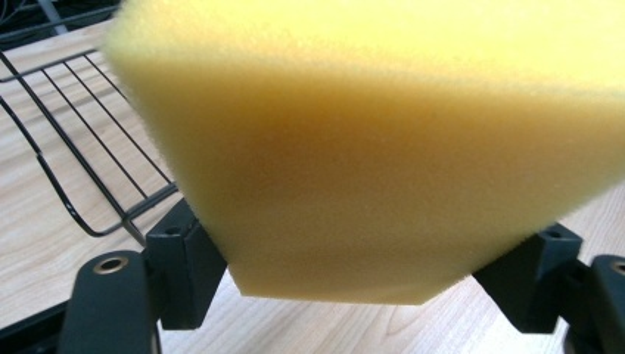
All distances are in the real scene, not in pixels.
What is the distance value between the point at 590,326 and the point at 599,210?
29.4 cm

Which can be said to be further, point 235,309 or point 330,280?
point 235,309

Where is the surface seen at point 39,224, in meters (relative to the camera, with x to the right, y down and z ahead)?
(-0.197, 0.034, 0.229)

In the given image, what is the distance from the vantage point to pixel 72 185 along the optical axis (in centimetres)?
25.1

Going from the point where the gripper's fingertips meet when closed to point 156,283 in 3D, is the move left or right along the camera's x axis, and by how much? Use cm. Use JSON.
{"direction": "left", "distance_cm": 4.2}

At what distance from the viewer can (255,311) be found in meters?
0.206

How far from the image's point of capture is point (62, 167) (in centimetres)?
25.9

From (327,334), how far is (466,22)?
0.672 feet

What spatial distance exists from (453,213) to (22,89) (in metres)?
0.411

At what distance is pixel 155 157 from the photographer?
27.4cm

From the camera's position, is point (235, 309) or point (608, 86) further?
point (235, 309)

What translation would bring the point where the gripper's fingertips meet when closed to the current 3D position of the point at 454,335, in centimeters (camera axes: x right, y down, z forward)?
(8.3, 9.5, 9.3)

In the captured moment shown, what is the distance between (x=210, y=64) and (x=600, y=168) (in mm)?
46

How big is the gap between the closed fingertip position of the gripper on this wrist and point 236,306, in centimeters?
13.4

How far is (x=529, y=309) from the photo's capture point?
0.069 meters

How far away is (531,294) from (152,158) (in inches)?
10.93

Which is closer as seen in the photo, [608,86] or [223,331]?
[608,86]

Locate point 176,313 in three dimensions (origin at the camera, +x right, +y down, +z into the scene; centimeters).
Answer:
(-3.0, 3.0, 7.1)

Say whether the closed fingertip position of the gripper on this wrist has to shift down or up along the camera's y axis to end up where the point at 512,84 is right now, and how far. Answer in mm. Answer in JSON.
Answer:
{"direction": "up", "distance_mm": 16}

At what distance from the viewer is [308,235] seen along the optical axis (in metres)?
0.059

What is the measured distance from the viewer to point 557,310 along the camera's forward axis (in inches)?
2.69

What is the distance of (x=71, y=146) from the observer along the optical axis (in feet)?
0.873

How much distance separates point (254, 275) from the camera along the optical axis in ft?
0.272

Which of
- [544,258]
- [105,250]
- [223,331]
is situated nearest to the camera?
[544,258]

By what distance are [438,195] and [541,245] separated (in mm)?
37

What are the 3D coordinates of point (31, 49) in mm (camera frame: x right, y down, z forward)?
(-306, -139, 346)

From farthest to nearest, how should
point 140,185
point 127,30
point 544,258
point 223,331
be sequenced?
1. point 140,185
2. point 223,331
3. point 544,258
4. point 127,30
